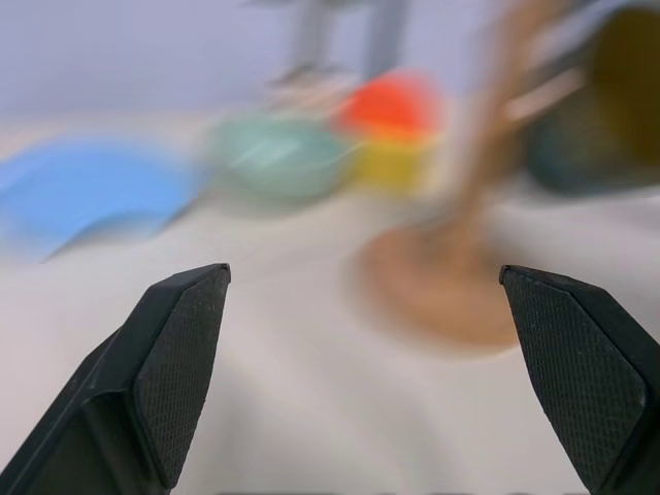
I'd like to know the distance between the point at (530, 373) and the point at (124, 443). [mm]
~81 millimetres.
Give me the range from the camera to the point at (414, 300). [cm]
~26.9 centimetres.
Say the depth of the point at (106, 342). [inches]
~2.6 inches.
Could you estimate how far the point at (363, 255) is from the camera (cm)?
~31.4 centimetres.
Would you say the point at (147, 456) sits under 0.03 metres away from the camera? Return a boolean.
False
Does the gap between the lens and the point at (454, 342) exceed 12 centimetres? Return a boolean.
True
